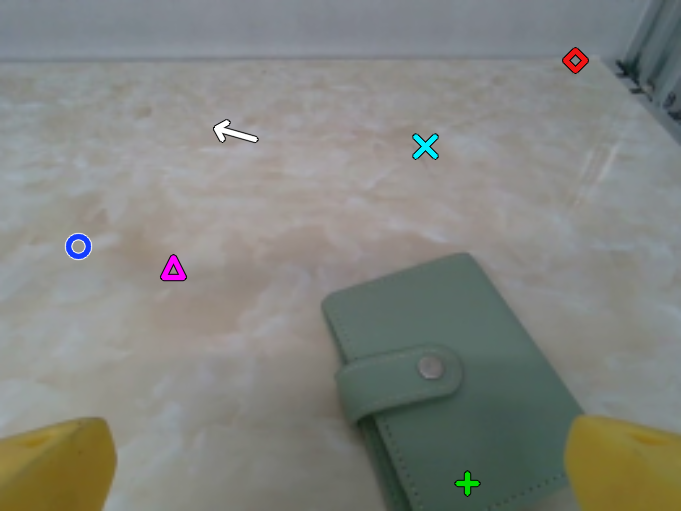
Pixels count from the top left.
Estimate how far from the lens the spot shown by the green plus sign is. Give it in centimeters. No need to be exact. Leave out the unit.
15
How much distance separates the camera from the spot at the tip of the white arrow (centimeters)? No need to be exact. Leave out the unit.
32
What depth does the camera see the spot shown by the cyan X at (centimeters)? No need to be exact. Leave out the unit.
31
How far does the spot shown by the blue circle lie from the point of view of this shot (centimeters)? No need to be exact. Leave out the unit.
24
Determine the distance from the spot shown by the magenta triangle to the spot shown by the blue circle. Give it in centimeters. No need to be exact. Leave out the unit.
6
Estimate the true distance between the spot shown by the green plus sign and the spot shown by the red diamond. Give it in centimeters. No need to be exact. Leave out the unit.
39
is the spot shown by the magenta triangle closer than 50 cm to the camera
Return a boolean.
True
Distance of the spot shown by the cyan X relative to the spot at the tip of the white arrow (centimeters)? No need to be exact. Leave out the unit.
14
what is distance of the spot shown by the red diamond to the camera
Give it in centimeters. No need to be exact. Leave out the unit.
40
